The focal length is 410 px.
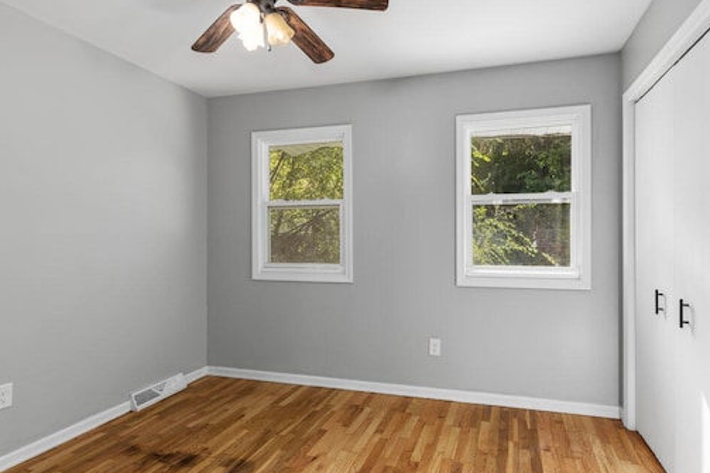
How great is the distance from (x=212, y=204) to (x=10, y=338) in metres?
1.80

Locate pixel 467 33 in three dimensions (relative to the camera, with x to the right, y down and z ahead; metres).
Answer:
(0.72, -1.29, 2.49)

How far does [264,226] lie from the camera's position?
12.6 ft

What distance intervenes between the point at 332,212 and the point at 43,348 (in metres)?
2.12

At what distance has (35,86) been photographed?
8.45 ft

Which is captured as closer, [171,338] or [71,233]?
[71,233]

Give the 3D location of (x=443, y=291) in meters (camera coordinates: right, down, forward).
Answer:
(0.71, 0.43, 3.17)

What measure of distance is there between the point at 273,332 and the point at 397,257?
1332 mm

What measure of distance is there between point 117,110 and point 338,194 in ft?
5.65

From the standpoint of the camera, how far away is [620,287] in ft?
8.86

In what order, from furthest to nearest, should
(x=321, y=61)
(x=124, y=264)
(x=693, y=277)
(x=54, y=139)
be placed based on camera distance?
(x=124, y=264) > (x=54, y=139) > (x=321, y=61) > (x=693, y=277)

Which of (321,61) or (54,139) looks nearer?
(321,61)

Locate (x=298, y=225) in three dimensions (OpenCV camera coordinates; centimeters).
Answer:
(-50, -11, 375)

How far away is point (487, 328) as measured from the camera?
305 centimetres

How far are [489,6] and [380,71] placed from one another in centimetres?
111

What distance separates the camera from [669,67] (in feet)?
6.31

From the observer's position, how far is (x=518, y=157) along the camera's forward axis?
3009mm

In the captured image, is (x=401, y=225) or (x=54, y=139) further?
(x=401, y=225)

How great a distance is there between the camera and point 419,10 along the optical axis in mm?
2256

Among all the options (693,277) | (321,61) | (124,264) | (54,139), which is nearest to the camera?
(693,277)

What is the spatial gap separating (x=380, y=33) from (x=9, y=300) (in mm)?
2652

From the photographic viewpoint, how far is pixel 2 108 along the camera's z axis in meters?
2.41

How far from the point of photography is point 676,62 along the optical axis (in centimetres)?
184
